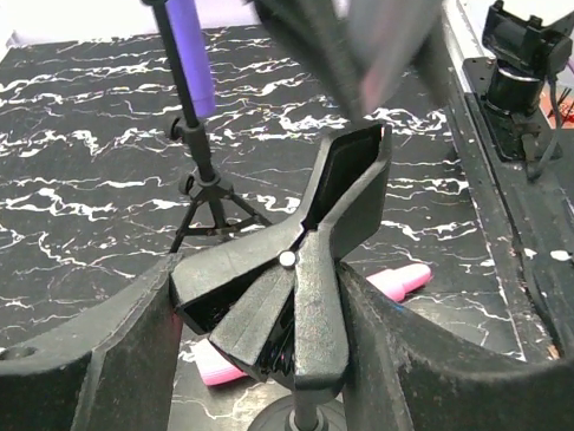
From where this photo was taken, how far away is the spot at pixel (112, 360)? ~7.7cm.
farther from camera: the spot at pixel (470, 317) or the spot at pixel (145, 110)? The spot at pixel (145, 110).
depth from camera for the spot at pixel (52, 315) ~46.8cm.
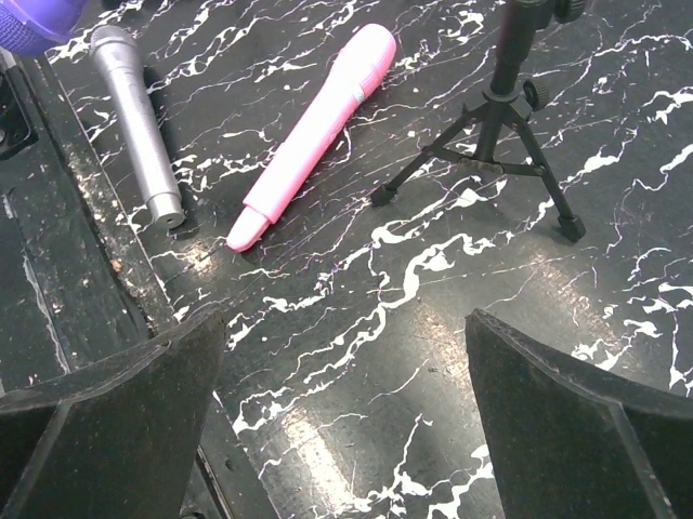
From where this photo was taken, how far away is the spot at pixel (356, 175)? ~37.3cm.
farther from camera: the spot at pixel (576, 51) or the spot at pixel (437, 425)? The spot at pixel (576, 51).
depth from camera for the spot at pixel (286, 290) ~34.6cm.
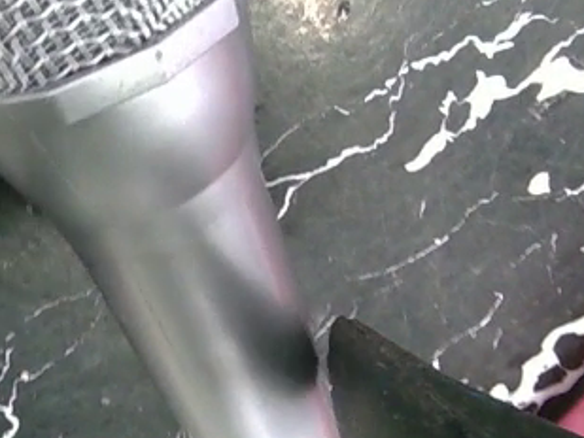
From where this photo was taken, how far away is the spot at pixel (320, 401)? ~15.3cm.
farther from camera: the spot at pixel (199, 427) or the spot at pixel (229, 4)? The spot at pixel (199, 427).
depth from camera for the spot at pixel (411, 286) ~18.8cm.
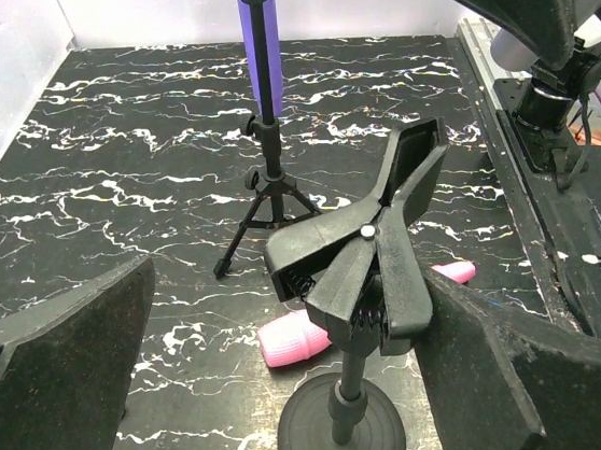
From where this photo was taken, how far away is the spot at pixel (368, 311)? ~13.6cm.
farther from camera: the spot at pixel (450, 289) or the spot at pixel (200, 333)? The spot at pixel (200, 333).
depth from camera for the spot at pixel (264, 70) ~33.5cm.
